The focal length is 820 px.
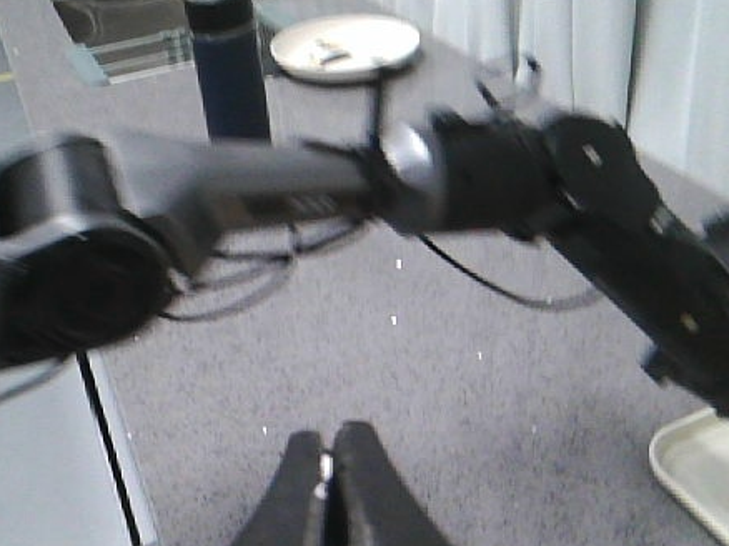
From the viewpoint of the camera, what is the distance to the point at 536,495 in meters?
0.555

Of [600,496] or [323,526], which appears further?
[600,496]

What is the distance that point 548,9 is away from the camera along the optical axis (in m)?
1.020

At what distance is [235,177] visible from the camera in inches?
14.42

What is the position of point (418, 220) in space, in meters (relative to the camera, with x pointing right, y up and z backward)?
(0.026, 0.025, -0.398)

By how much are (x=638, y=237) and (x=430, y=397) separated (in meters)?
0.264

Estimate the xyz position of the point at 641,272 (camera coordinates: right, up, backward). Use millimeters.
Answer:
(140, 0, -424)

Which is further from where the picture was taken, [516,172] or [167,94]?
[167,94]

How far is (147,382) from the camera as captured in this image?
0.667 m

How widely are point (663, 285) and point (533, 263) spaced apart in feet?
1.165

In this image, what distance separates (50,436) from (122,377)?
135.6 centimetres

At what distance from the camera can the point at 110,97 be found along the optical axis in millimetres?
1186

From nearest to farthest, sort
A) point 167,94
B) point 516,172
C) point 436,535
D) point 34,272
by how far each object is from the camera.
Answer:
point 436,535 → point 34,272 → point 516,172 → point 167,94

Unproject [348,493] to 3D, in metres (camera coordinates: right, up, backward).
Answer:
(-0.002, -0.025, -0.092)

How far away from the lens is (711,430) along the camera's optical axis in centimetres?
58.9

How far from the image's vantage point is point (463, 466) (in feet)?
1.899

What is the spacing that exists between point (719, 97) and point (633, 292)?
48.5 cm

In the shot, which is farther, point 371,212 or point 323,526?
point 371,212

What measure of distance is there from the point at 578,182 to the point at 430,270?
38.1 cm

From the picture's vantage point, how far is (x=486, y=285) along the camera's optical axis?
748 mm

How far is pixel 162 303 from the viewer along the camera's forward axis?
344mm

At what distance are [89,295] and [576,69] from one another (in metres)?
0.816

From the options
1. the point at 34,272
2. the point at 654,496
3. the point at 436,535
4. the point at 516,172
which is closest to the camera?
the point at 436,535
